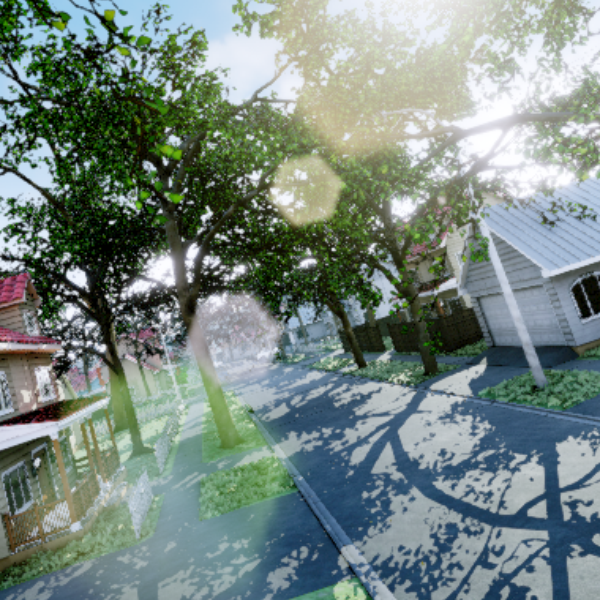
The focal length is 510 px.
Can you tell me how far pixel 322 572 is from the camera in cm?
954

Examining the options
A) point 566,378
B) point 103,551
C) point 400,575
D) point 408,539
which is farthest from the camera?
point 566,378

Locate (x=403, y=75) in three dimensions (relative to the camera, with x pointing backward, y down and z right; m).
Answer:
(-17.26, -7.94, 3.59)

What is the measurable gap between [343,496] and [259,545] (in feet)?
8.40

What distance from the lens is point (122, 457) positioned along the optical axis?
90.6 ft

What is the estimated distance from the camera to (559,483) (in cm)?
1025

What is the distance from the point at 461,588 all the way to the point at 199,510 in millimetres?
8814

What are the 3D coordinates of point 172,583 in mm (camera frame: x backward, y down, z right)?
(-10654, 5658, -2605)

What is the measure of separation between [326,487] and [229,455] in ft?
25.6

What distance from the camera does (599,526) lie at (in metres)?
8.45

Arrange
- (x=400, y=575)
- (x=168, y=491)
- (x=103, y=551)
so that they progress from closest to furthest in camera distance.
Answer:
1. (x=400, y=575)
2. (x=103, y=551)
3. (x=168, y=491)

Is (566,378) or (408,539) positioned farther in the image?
(566,378)

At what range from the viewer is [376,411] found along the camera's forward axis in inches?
833

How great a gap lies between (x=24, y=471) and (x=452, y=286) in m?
28.4

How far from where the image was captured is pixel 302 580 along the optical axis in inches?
371

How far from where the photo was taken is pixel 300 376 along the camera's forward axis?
4238 centimetres

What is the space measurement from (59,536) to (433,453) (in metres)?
10.7

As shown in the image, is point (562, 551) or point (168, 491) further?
point (168, 491)

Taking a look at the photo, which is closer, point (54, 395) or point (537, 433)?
point (537, 433)

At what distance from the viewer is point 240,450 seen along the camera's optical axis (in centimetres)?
2125

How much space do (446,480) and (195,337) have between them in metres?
13.1

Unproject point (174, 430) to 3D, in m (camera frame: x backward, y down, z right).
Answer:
(-30.67, 7.64, -7.59)

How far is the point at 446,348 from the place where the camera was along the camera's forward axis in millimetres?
29904
